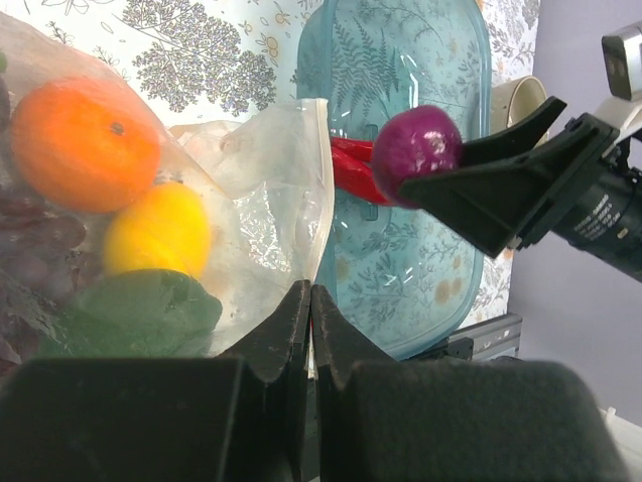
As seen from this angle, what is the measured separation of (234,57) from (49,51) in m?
0.134

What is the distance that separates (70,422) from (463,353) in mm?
674

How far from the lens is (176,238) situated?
244 mm

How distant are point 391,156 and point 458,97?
0.329 m

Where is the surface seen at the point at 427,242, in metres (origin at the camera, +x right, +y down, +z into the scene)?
(0.144, 0.002, 0.537)

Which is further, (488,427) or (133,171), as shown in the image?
(133,171)

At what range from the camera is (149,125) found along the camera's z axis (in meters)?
0.248

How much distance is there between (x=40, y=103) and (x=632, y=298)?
0.805 meters

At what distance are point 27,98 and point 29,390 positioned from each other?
23.6 centimetres

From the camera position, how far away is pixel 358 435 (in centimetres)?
3.7

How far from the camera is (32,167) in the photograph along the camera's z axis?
0.675ft

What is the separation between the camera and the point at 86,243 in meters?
0.230

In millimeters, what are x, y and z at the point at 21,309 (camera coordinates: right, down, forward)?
(-164, 37, 210)

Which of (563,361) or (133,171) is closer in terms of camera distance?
(133,171)

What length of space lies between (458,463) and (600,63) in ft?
2.748

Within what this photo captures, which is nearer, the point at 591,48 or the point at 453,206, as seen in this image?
the point at 453,206

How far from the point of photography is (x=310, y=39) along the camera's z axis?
36.3 centimetres

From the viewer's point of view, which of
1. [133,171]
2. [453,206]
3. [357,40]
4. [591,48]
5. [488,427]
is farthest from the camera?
[591,48]

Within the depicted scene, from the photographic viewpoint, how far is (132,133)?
0.226m

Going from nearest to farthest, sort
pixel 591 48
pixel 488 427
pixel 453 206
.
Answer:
pixel 488 427, pixel 453 206, pixel 591 48

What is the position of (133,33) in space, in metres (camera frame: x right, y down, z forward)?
(-0.130, -0.144, 0.270)

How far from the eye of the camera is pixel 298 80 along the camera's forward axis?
0.366 metres

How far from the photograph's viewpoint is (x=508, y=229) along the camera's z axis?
0.852ft
